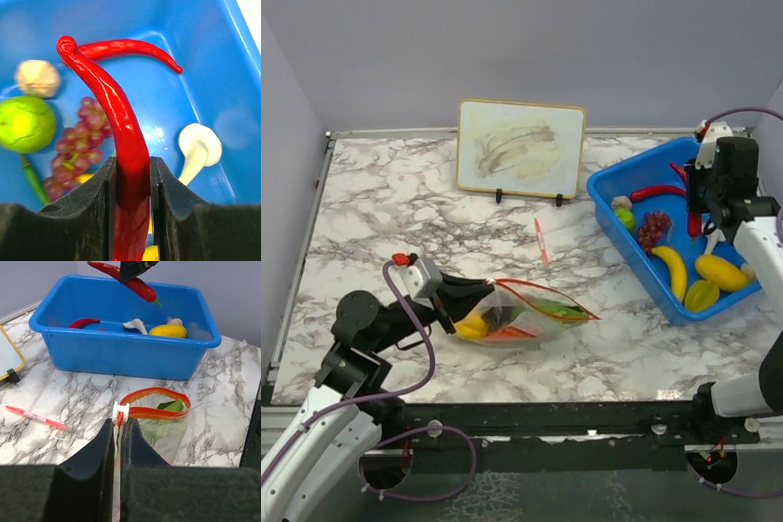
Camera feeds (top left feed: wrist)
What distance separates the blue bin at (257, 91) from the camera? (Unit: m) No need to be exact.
0.22 m
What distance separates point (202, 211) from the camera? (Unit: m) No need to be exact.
0.03 m
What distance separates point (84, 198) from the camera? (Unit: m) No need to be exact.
0.08 m
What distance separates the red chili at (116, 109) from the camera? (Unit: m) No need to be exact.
0.12 m
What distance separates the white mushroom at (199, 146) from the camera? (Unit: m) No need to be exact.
0.30 m
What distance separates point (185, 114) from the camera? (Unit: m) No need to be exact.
0.33 m
